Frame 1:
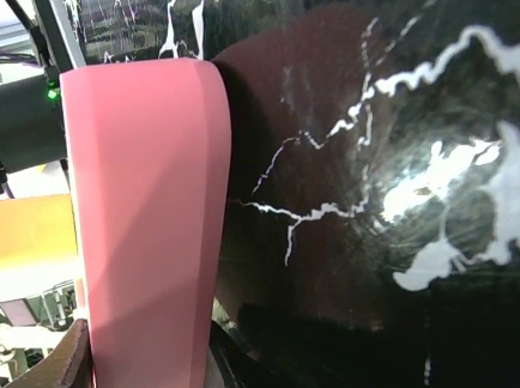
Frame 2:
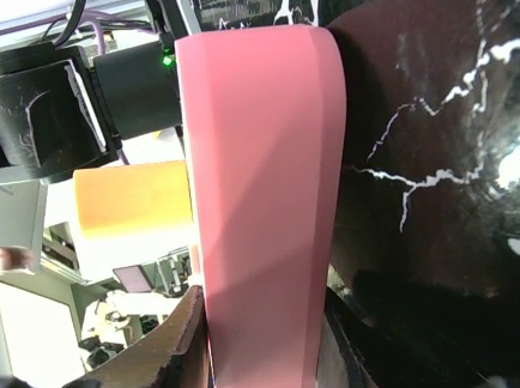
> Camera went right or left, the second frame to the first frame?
Right.
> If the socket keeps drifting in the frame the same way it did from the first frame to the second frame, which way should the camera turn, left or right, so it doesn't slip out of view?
Right.
